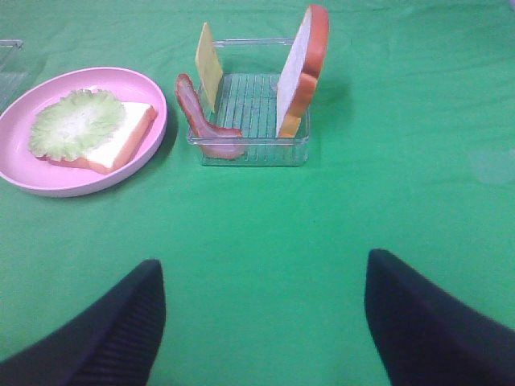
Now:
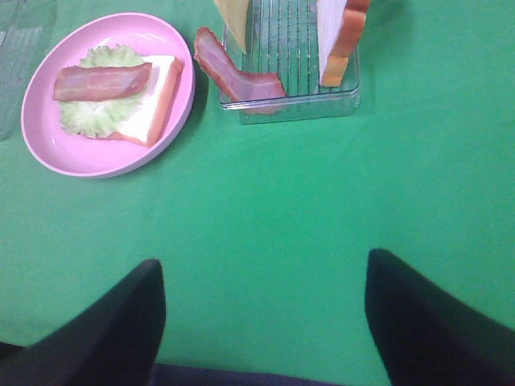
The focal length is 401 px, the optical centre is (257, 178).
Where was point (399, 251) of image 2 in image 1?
[336, 279]
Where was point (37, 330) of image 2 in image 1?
out of view
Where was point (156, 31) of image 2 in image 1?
[137, 85]
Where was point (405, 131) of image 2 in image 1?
[344, 182]
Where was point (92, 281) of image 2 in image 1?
[22, 294]
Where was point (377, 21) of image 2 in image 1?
[324, 102]
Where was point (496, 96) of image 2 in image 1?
[417, 164]
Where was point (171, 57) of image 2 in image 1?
[148, 105]
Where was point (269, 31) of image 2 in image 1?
[236, 100]
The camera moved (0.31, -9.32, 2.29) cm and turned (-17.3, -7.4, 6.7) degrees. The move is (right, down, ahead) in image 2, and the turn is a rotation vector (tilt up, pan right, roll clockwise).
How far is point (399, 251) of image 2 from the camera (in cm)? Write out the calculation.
Same point in image 1: (336, 279)
Lens distortion: small
Without the rotation = (336, 279) rotated by (17.3, 7.4, -6.7) degrees = (393, 144)
Disparity in y = 144 − 251 = -107 px
Pixels from centre = 144 − 178 = -34 px
Depth = (focal length × move down − pixels from centre × move ahead) ÷ disparity = (401 × (-9.32) − (-34) × 2.29) ÷ (-107) = (-3737.32 − (-77.86)) ÷ (-107) = -3659.46 ÷ (-107) = 34.2 cm
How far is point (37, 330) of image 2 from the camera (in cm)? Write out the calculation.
Same point in image 1: out of view, so can't triangulate
Depth ≈ 40.0 cm
